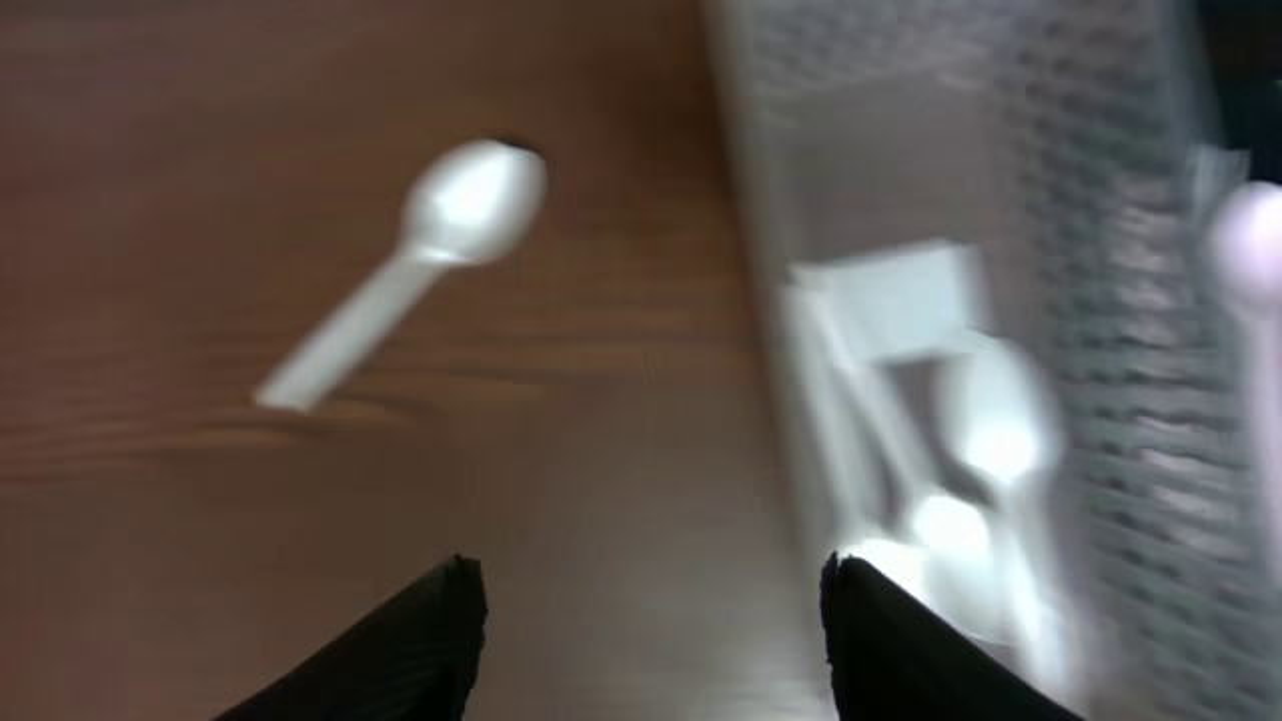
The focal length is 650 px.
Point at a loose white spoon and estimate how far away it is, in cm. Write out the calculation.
Pixel: (425, 245)
Edges: (270, 407), (527, 150)
Apparent size = √((527 − 270)² + (407 − 150)²) = 363 px
Actual size ≈ 17.3 cm
Depth = focal length × actual size ÷ apparent size = 650 × 17.3 ÷ 363 = 31.0 cm
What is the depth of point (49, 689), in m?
0.319
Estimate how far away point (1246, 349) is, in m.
0.252
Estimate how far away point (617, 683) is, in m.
0.291
